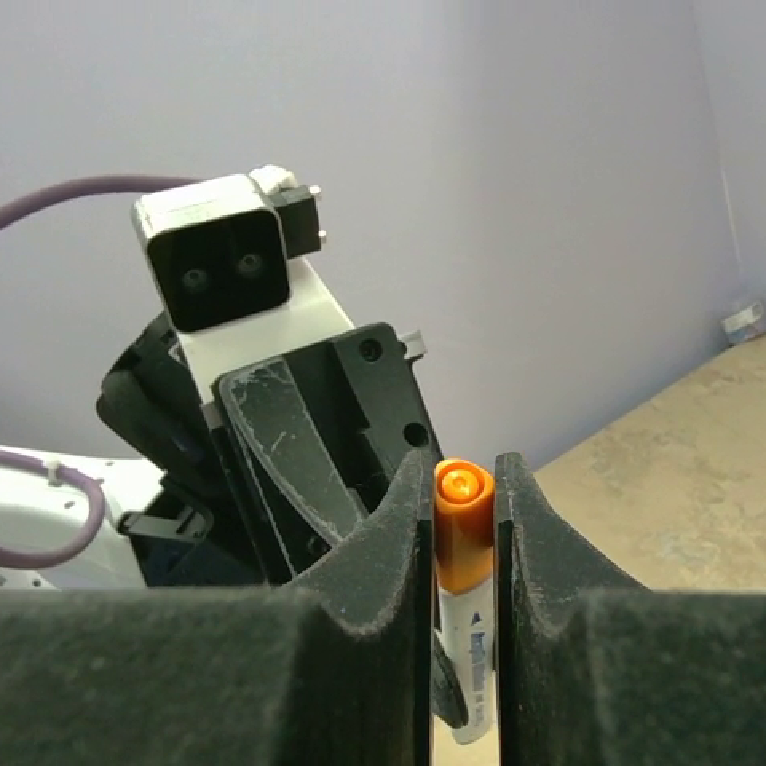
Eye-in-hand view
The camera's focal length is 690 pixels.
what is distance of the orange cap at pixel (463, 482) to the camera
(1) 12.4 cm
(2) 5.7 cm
(1)
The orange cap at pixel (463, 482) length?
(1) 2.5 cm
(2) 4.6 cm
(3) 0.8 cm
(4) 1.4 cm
(1)
